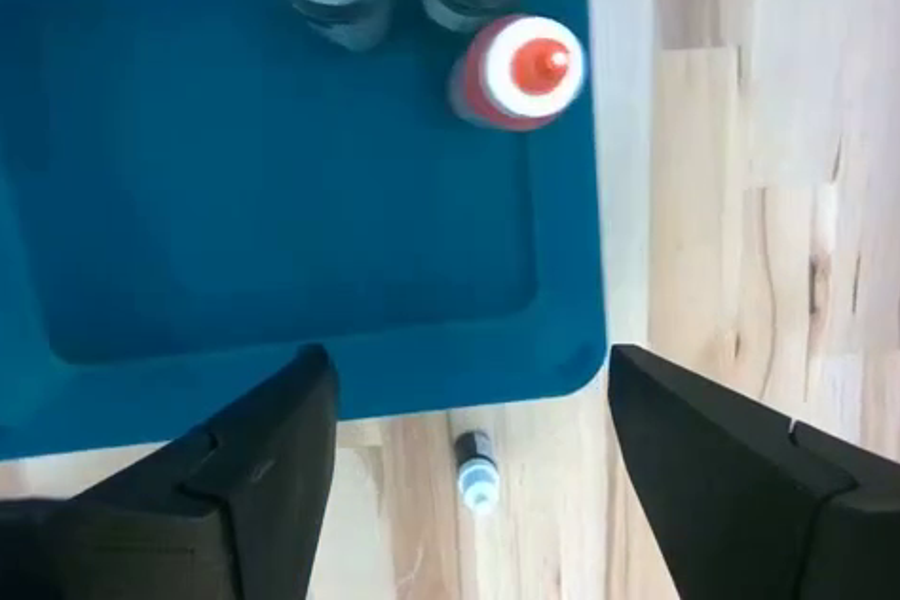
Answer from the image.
Need to align with the orange-capped food coloring bottle: what's my horizontal and vertical correction (cm)? Number only. Count right and up as positive.
1.8, 4.6
If we only count the gripper's forward direction, how far is the orange-capped food coloring bottle from the fingertips (cm)? Number only.
8.1
